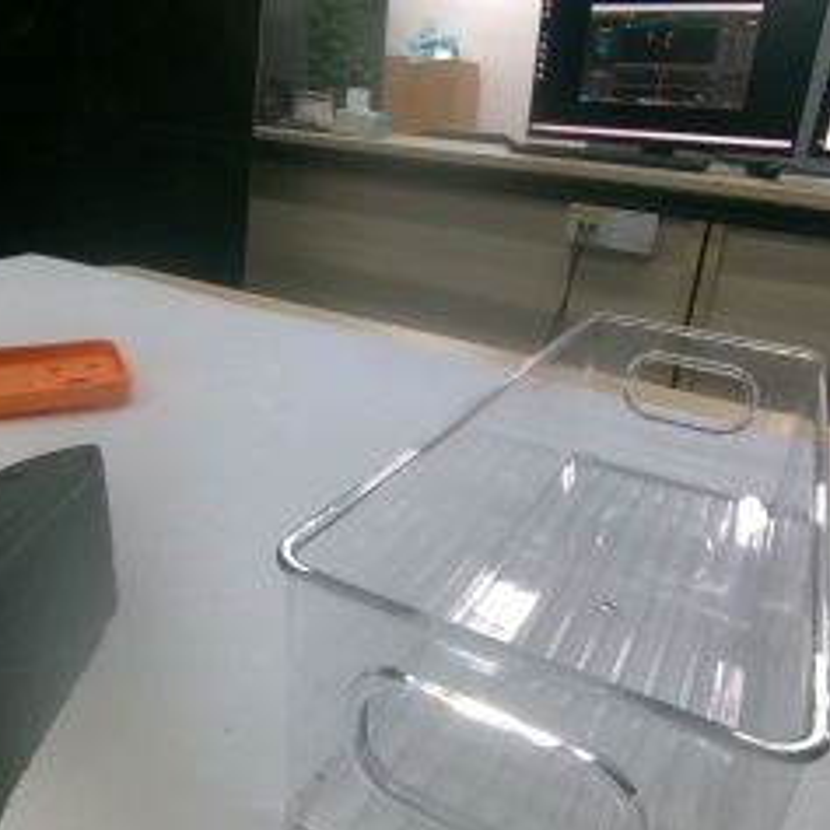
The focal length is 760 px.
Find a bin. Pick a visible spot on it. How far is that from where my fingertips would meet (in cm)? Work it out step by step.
Where the fingertips would meet: at (465, 463), depth ≈ 11.2 cm
Bin: at (576, 565), depth ≈ 28.8 cm
Forward = object depth − fingertip depth = 28.8 − 11.2 = 17.6 cm
Right of the fingertips ≈ 5.6 cm
Down from the fingertips ≈ 4.9 cm
Straight-line distance = √(forward² + right² + down²) = √(17.6² + 5.6² + 4.9²) = 19.1 cm
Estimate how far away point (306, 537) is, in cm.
15.1
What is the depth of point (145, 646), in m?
0.232
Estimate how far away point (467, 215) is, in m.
1.612
